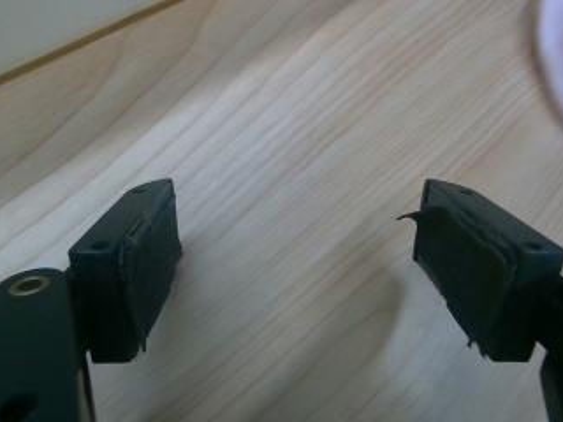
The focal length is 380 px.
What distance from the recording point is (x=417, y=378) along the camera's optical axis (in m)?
0.100

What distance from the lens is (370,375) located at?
0.324 feet

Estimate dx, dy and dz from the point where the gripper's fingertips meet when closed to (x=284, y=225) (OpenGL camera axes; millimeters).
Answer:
(-6, -2, -2)

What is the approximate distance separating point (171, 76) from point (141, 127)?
2.4 centimetres

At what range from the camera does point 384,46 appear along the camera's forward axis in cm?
15.1

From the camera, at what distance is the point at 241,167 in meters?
0.120

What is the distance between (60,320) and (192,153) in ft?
0.239

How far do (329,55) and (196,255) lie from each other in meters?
0.092

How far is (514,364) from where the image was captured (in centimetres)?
10.4

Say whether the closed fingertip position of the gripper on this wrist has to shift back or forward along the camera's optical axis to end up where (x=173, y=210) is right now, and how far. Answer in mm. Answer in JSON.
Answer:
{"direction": "back", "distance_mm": 21}

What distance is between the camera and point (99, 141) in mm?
119

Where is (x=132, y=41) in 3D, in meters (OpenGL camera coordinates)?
(-0.054, 0.062, -0.137)

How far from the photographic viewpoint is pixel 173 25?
0.143 meters

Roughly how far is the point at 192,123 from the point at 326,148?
45 millimetres

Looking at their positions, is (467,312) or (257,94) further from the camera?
(257,94)

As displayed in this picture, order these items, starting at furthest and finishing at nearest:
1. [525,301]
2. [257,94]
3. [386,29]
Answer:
[386,29], [257,94], [525,301]

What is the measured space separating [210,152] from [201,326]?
0.054 m

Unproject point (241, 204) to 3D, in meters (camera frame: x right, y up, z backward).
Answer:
(-0.012, 0.002, -0.115)

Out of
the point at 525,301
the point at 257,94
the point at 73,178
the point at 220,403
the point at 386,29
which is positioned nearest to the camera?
the point at 525,301

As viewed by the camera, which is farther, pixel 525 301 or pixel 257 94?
pixel 257 94

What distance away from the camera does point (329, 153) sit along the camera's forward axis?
12.6 centimetres

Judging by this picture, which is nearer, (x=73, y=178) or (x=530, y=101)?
(x=73, y=178)

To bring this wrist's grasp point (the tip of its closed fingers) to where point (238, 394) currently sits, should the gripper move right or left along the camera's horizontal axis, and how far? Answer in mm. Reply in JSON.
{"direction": "left", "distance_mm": 17}

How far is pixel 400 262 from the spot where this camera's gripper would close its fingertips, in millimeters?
31

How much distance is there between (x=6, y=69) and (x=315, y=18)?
113 mm

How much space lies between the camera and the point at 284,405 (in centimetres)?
9.4

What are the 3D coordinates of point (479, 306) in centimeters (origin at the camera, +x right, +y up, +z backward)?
(3.9, -1.9, -7.5)
